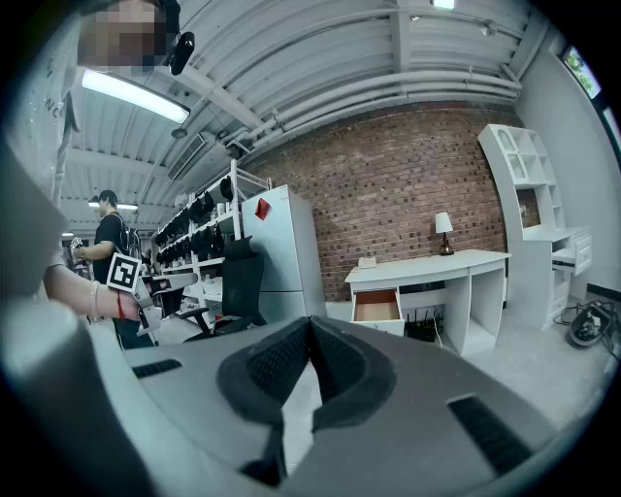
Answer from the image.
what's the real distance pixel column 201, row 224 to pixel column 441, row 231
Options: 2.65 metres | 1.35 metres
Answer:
2.65 metres
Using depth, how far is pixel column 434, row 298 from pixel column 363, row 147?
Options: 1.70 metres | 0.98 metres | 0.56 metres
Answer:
1.70 metres
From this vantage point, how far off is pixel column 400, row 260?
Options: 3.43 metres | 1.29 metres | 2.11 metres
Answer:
1.29 metres
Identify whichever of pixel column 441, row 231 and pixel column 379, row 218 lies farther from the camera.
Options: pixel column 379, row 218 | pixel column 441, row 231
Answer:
pixel column 379, row 218
